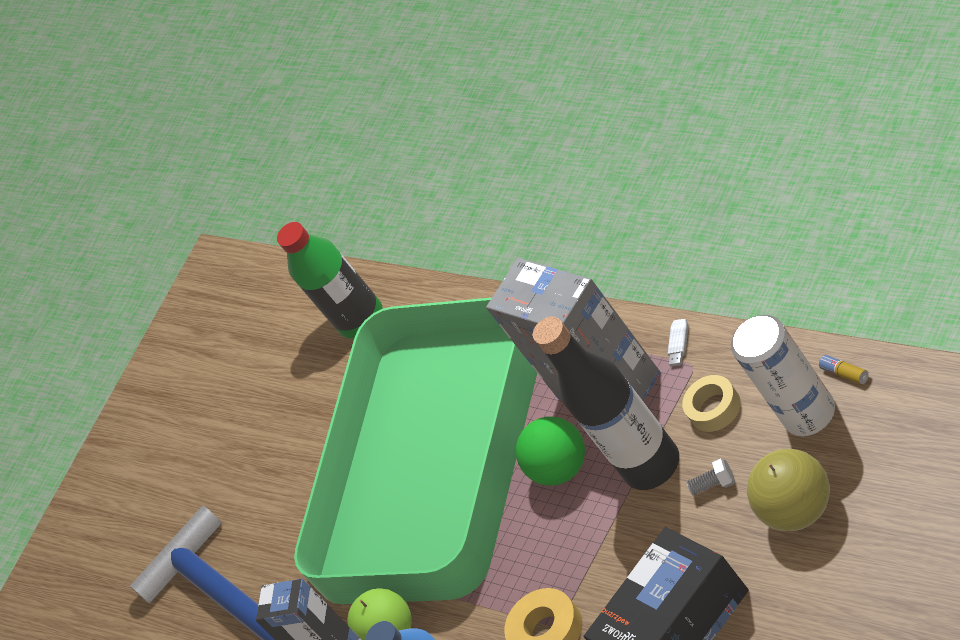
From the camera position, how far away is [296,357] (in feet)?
11.491

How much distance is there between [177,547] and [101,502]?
15.7cm

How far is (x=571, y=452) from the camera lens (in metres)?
3.197

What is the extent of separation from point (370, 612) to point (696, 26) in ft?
5.435

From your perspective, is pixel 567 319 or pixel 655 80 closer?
pixel 567 319

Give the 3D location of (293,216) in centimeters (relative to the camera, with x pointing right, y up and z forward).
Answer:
(-26.7, 14.8, 478.7)

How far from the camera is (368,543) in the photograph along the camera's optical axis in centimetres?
330.4

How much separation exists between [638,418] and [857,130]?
1.358 metres

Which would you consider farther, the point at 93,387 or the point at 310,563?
the point at 93,387

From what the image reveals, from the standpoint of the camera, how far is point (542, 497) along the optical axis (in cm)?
324.0

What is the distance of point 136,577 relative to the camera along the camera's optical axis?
11.242 feet

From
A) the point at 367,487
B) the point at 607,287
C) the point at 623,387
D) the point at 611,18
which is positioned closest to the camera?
the point at 623,387

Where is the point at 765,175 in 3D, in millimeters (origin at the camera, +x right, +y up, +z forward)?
(377, 191, 4418)

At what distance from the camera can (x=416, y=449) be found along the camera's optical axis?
3346 millimetres

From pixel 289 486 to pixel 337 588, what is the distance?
184 millimetres

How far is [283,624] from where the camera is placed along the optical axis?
9.998 ft

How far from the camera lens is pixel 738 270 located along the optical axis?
4.345m

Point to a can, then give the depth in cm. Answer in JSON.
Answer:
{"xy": [783, 375], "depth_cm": 306.1}
